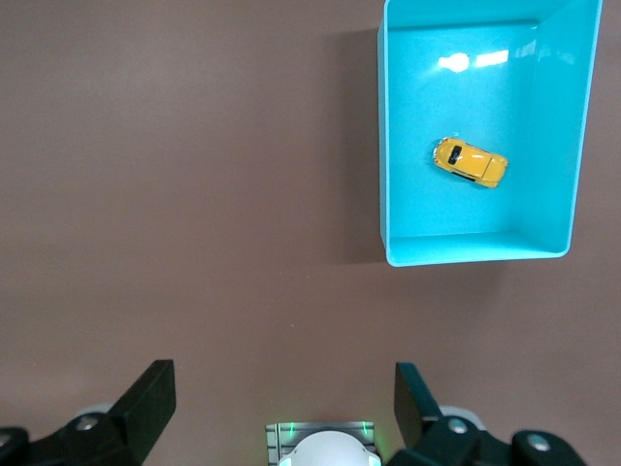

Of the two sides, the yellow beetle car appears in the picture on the right.
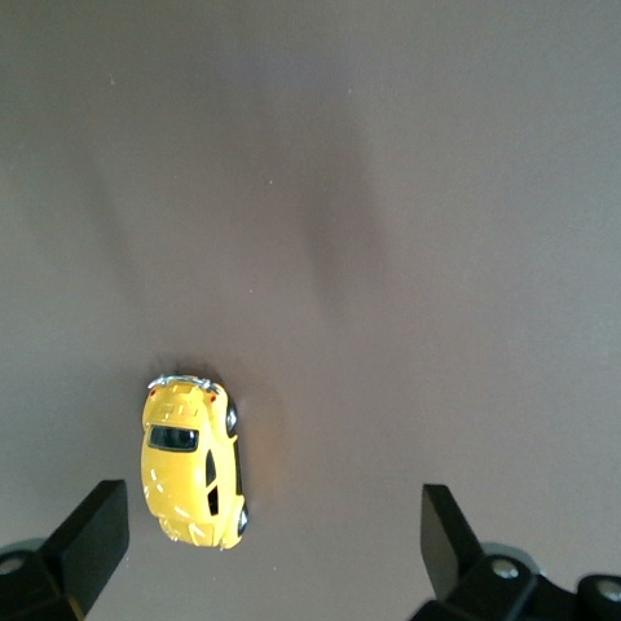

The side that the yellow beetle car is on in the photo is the left.
